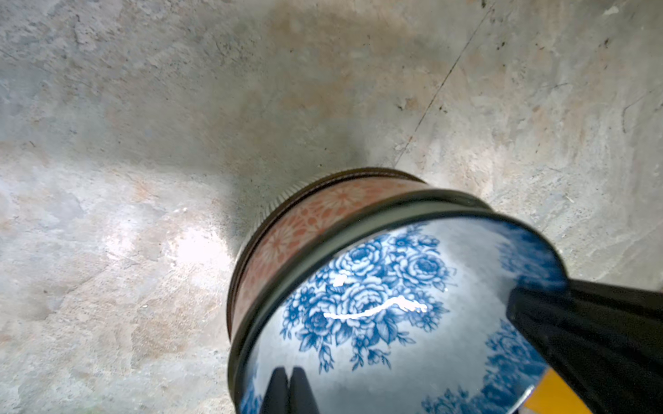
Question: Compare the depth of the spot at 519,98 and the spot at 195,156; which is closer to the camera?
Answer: The spot at 195,156.

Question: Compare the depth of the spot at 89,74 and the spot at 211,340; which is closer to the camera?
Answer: The spot at 89,74.

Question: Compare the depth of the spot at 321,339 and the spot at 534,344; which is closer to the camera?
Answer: The spot at 534,344.

